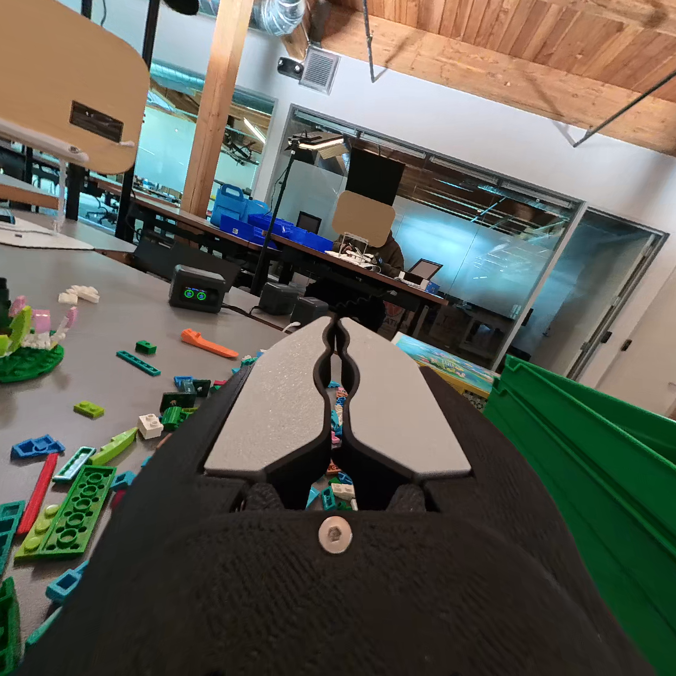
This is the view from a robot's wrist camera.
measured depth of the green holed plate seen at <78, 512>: 14 centimeters
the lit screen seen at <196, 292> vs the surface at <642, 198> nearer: the lit screen seen at <196, 292>
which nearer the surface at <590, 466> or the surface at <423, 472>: the surface at <423, 472>
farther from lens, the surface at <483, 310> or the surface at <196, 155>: the surface at <483, 310>
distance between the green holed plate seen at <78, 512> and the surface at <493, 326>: 428 centimeters
